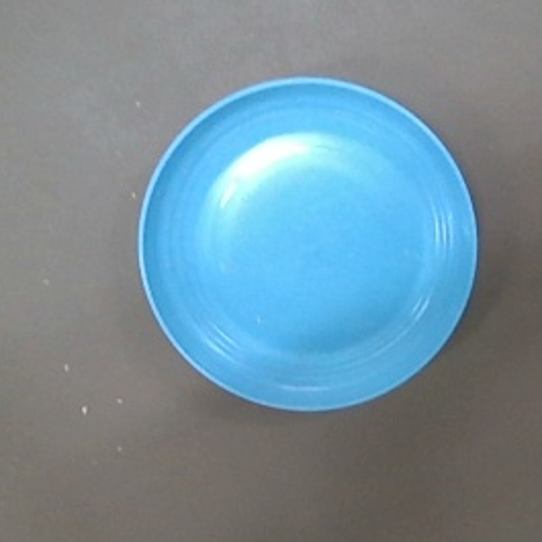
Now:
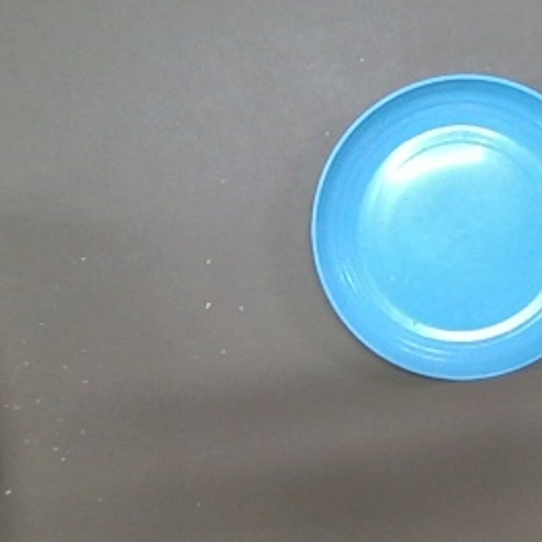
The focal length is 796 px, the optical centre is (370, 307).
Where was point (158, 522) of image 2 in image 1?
out of view
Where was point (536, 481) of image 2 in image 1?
[481, 462]
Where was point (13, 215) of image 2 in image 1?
out of view
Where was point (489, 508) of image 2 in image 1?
[443, 503]
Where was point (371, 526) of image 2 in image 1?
out of view
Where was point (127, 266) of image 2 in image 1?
out of view
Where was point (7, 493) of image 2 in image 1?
out of view
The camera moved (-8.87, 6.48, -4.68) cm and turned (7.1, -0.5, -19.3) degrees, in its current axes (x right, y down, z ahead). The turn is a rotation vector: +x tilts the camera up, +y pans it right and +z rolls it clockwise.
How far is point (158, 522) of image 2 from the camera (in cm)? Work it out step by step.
Match in image 1: out of view, so can't triangulate
Estimated depth ≈ 56.5 cm
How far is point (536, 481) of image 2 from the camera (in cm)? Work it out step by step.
Match in image 1: (481, 462)
Lens distortion: small
Corrected for the turn = (481, 462) rotated by (-7.1, 0.5, 19.3) degrees = (416, 596)
Parallax in x = 416 - 536 = -120 px
Pixels from centre = 416 - 370 = 46 px
Depth = (focal length × move right - pixels from centre × move ahead) / parallax = (796 × (-8.87) - 46 × (-4.68)) / (-120) = (-7060.52 - (-215.28)) / (-120) = -6845.24 / (-120) = 57.0 cm
